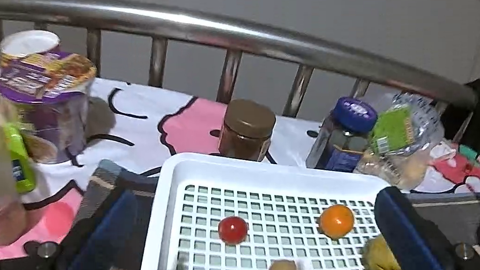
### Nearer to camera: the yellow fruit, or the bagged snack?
yellow fruit

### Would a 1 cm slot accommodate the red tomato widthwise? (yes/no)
no

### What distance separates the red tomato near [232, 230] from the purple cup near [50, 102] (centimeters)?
23.4

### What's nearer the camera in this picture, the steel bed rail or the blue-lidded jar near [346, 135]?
blue-lidded jar

